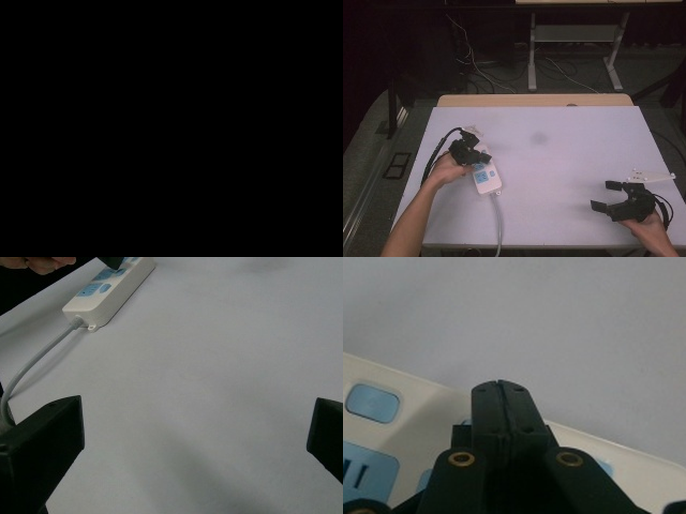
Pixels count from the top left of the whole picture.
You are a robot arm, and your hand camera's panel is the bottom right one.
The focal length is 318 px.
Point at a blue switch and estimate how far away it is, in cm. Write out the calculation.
Pixel: (372, 403)
Edge pixels: (347, 394), (397, 411)
Apparent size = √((397 − 347)² + (411 − 394)²) = 53 px
Actual size ≈ 1.9 cm
Depth = focal length × actual size / apparent size = 318 × 1.9 / 53 = 11.4 cm
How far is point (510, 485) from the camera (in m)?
0.079
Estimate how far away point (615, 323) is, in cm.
18.2
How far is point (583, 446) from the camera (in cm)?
12.5
